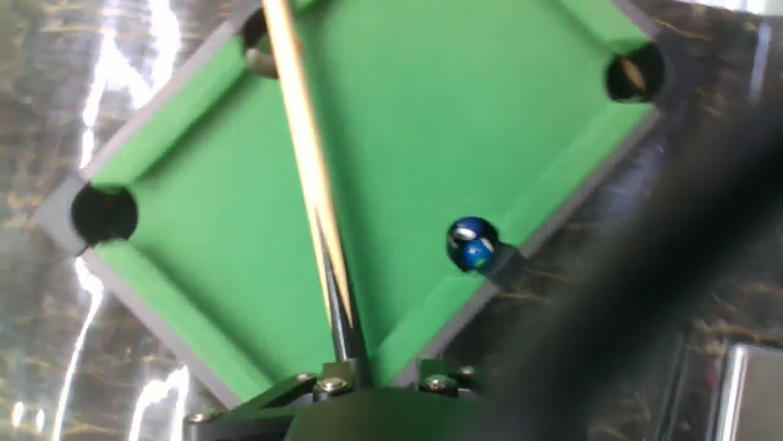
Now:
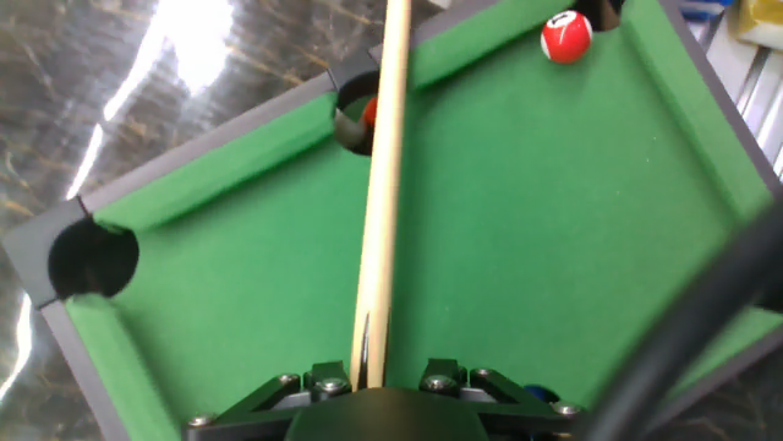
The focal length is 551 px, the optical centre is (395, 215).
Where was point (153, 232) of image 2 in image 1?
[140, 181]
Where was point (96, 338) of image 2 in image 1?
[124, 267]
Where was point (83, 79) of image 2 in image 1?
[54, 90]
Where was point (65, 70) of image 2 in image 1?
[39, 87]
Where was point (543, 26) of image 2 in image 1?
out of view
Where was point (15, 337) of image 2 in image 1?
[73, 299]
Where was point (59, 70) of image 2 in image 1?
[34, 89]
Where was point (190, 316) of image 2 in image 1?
[189, 237]
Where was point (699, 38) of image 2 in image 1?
out of view
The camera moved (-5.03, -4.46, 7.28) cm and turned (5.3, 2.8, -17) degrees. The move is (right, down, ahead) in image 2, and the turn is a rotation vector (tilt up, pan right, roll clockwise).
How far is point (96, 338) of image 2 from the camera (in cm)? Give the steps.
Match in image 1: (124, 267)
Lens distortion: small
Corrected for the turn = (124, 267) rotated by (-5.3, -2.8, 17) degrees = (77, 232)
Parallax in y = 232 - 338 = -106 px
Pixels from centre = 232 - 215 = 17 px
Depth = (focal length * move down - pixels from centre * move ahead) / parallax = (551 * (-4.46) - 17 * 7.28) / (-106) = (-2457.46 - 123.76) / (-106) = -2581.22 / (-106) = 24.4 cm
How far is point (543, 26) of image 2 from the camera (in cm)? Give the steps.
Match in image 1: out of view, so can't triangulate
Depth ≈ 29.4 cm
